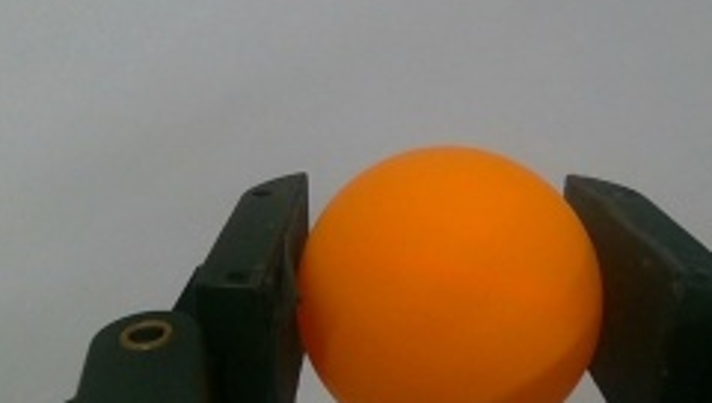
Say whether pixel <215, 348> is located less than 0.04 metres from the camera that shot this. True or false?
False

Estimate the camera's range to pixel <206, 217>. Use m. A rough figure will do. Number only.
0.23

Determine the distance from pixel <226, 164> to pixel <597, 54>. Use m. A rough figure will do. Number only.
0.17

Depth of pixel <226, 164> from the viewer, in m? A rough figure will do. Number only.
0.24

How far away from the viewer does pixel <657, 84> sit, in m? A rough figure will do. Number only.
0.28

